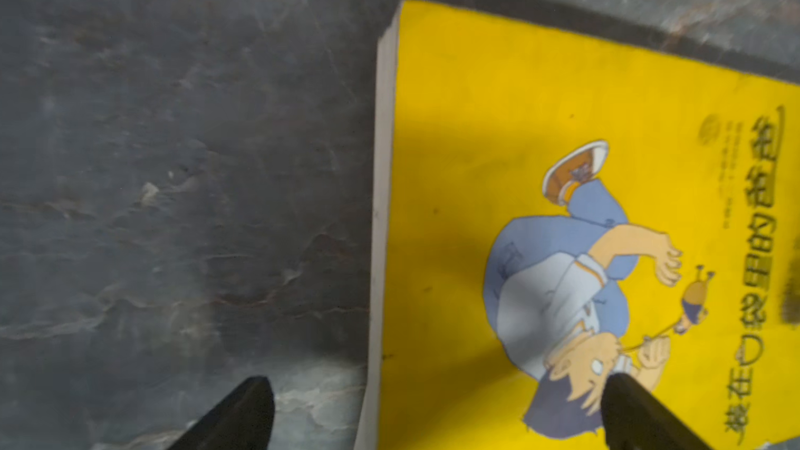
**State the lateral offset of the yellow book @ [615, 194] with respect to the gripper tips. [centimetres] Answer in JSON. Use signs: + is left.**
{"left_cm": -5.7}

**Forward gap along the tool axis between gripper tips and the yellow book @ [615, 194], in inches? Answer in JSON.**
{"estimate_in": 1.3}

